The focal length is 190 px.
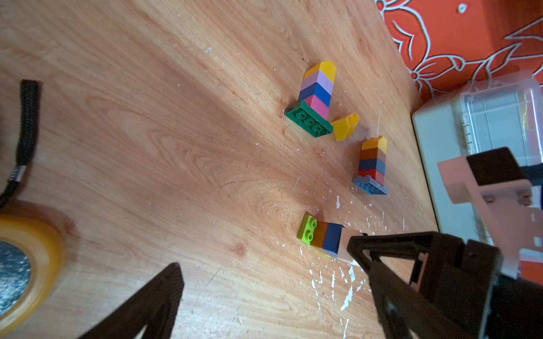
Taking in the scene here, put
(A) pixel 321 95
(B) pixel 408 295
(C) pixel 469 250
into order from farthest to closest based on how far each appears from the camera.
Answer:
(A) pixel 321 95 → (C) pixel 469 250 → (B) pixel 408 295

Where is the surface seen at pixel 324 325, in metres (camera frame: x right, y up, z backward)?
(0.068, -0.206, -0.258)

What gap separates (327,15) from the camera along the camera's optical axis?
0.336m

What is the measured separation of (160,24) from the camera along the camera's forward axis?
0.571 feet

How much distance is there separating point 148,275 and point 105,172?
81mm

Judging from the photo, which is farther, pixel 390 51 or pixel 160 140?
pixel 390 51

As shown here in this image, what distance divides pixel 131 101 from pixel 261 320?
0.236 meters

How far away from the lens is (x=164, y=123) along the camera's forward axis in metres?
0.168

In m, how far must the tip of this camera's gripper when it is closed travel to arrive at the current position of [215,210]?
0.108

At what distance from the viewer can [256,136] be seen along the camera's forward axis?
223 mm

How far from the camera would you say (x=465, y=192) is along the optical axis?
0.162 m

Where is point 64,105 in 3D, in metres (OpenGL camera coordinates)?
(-0.146, 0.038, -0.132)

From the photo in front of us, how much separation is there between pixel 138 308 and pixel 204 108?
158 millimetres

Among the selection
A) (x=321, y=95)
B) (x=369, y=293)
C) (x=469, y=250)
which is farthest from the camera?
(x=369, y=293)

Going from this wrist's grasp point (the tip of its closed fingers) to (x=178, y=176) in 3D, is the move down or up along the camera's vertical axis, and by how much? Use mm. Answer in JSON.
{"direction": "up", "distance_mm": 40}

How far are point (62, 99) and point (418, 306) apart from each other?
0.225 m

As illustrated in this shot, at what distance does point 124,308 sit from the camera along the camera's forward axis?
0.068m

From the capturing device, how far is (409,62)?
547 millimetres

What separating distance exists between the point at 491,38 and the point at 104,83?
0.746 metres

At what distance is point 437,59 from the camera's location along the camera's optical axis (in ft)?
1.702

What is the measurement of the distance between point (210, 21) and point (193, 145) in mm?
129

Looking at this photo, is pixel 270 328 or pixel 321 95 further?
pixel 321 95

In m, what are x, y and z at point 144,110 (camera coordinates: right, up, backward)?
(-0.109, 0.042, -0.160)

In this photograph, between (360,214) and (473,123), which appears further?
(473,123)

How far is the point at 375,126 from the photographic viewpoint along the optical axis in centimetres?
40.2

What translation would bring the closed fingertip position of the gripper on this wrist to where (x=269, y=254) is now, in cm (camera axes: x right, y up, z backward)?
(-0.5, -4.7, -12.3)

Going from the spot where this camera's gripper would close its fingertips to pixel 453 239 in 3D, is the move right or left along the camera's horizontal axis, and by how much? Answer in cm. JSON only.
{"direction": "right", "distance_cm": 12.8}
